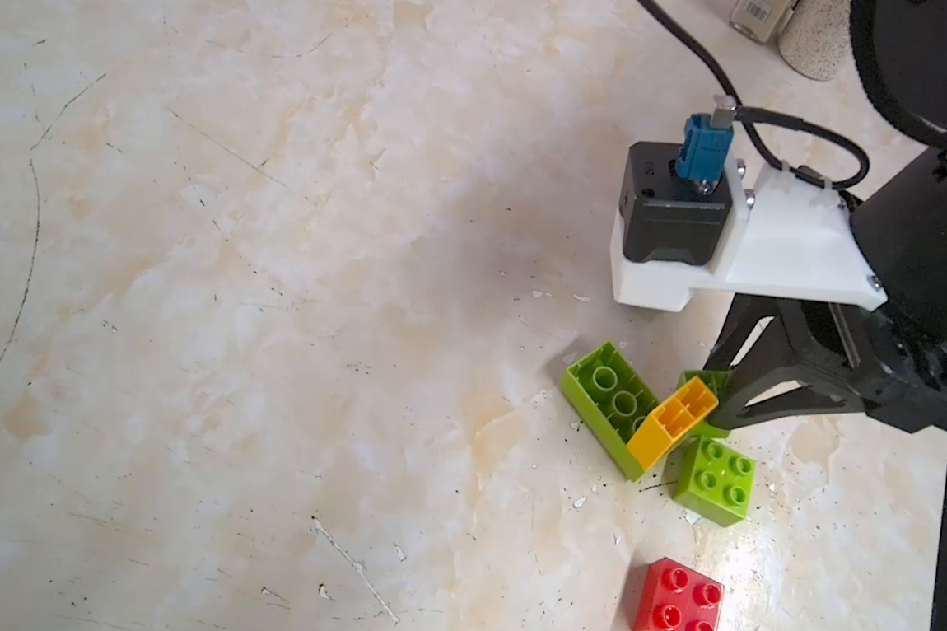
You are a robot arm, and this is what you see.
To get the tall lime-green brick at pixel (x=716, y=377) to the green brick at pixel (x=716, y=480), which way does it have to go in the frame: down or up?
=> Down
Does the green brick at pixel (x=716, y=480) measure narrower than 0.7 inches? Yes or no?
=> No
